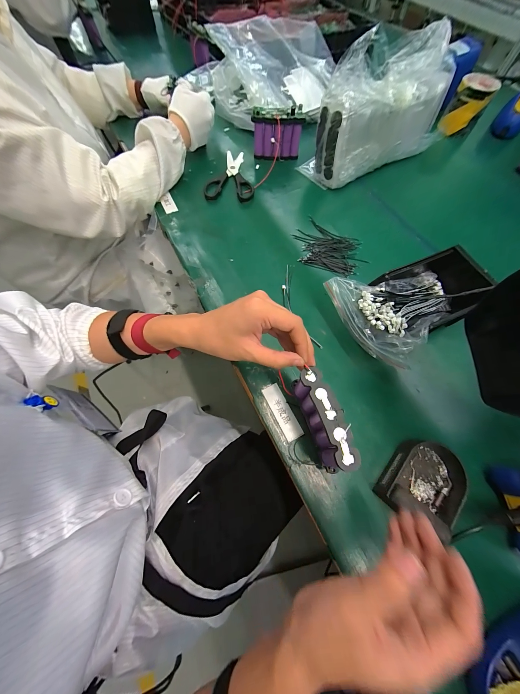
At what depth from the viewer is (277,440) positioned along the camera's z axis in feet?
1.030

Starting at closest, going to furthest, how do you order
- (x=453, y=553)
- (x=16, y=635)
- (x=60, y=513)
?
(x=16, y=635), (x=453, y=553), (x=60, y=513)

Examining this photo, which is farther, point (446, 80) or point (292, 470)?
point (446, 80)

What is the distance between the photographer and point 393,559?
17.5cm

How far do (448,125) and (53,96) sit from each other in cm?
96.0

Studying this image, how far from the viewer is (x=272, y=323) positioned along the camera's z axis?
0.229 m

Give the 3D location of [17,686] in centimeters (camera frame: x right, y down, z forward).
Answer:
(-14.6, 20.3, 13.6)

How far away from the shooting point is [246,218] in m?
0.498

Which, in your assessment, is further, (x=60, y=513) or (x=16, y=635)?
(x=60, y=513)

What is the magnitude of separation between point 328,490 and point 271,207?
21.02 inches

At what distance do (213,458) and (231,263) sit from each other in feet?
1.224

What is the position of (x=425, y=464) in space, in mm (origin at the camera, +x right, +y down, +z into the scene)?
(222, 158, 306)

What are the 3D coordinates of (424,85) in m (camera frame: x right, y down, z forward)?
(0.335, -0.532, 0.462)

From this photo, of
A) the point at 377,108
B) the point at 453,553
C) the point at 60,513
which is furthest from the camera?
the point at 377,108

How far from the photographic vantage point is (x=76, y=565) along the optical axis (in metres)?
0.192

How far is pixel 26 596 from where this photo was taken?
0.547ft

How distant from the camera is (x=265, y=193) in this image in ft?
1.700

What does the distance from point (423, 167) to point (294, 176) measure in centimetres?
36.9

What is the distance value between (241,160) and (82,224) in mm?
409

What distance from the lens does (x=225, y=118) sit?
0.651m

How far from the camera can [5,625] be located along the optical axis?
15.2 cm

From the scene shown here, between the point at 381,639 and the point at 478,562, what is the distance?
0.251 metres

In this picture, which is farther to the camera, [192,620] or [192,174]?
[192,174]
